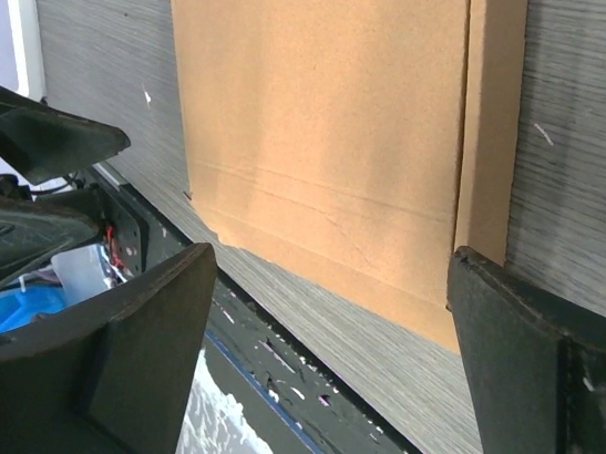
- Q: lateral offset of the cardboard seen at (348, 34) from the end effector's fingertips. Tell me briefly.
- That's 0.7 centimetres to the right.
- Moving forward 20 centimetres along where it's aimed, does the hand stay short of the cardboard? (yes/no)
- No.
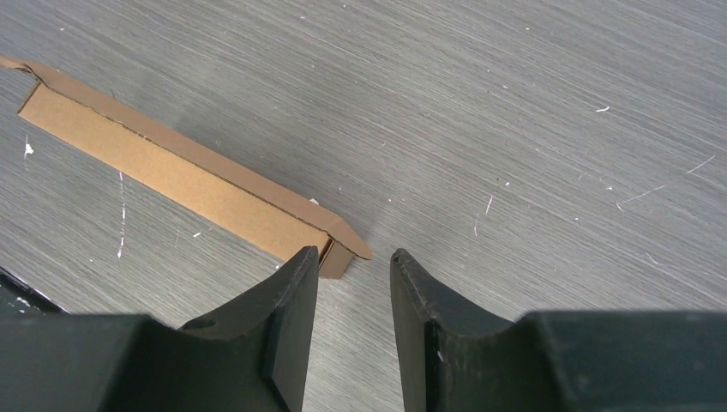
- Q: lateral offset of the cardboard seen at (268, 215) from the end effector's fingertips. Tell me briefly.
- That's 4.2 centimetres to the left.
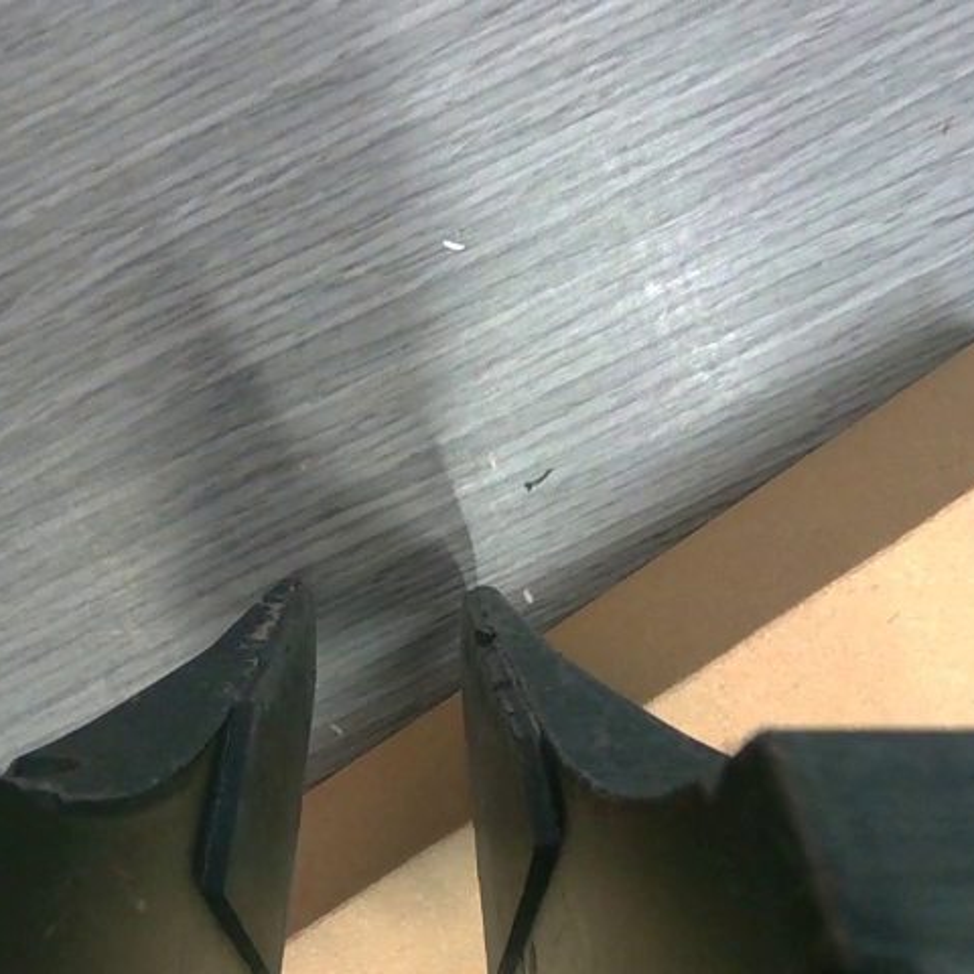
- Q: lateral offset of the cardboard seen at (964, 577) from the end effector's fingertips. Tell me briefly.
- That's 8.9 centimetres to the right.
